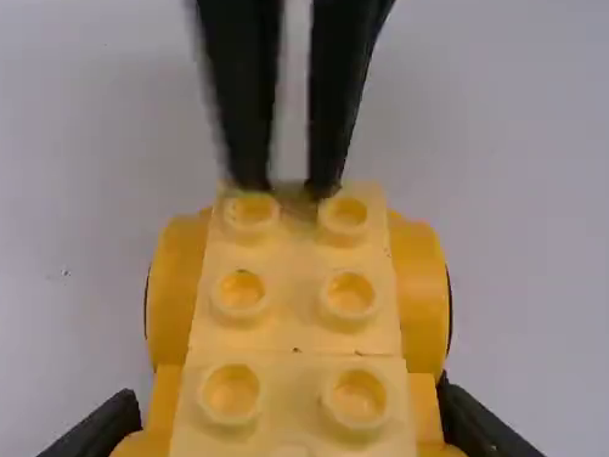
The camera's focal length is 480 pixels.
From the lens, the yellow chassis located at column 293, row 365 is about 65 millimetres away.
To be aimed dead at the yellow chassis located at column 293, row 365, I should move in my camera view up.
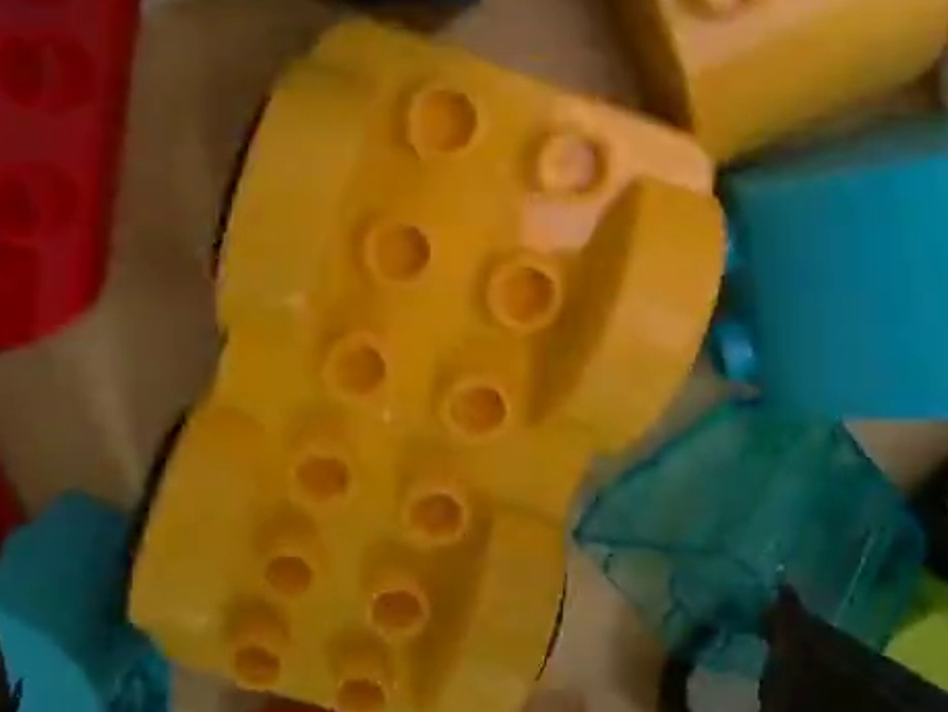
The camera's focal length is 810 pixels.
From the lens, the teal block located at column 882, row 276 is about 97 millimetres away.
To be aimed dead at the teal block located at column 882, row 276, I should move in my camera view up.
